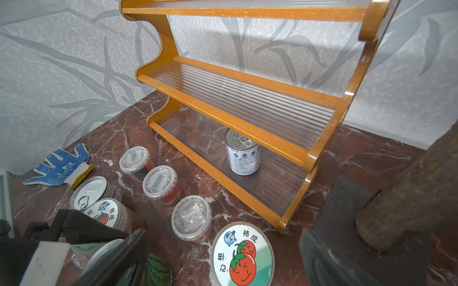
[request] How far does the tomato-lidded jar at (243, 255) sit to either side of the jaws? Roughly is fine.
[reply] right: 25 millimetres
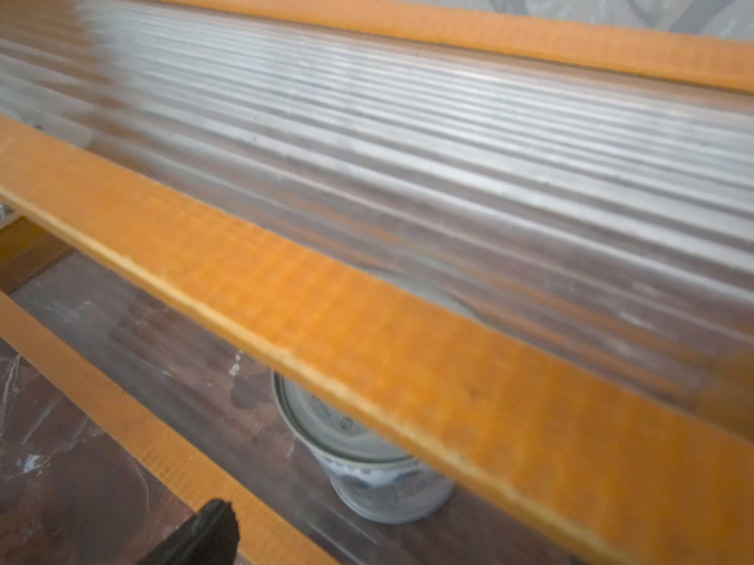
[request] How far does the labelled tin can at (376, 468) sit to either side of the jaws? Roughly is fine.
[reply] left: 8 millimetres
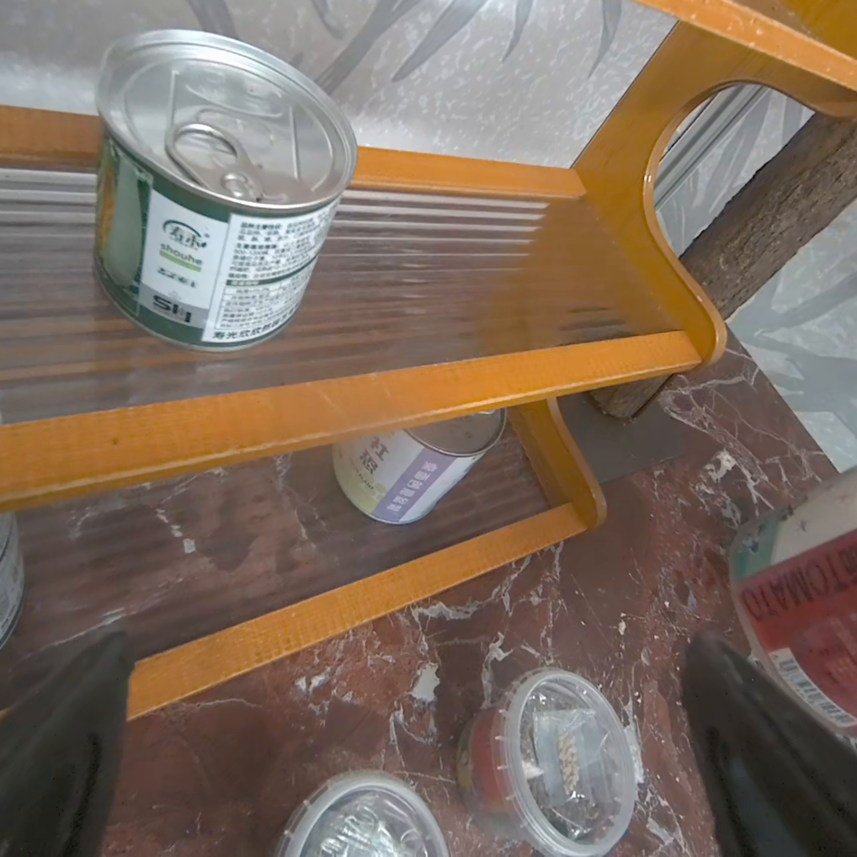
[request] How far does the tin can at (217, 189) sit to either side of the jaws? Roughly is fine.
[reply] left: 49 millimetres
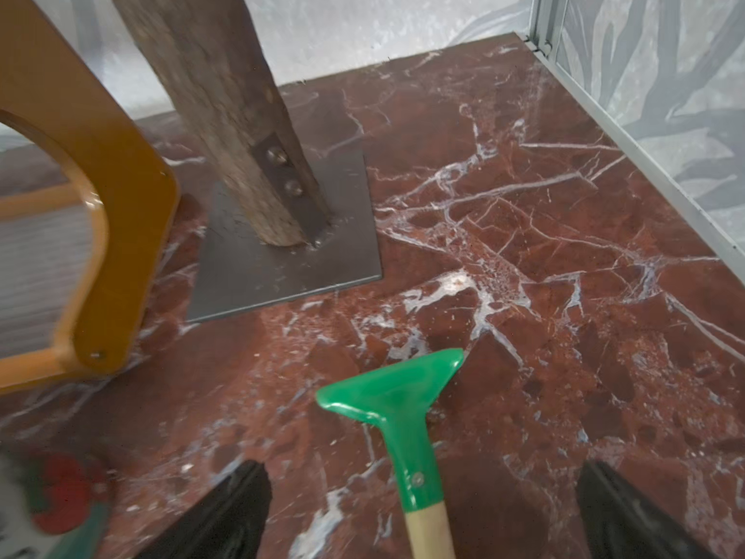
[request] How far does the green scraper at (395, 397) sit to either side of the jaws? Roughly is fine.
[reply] left: 14 millimetres
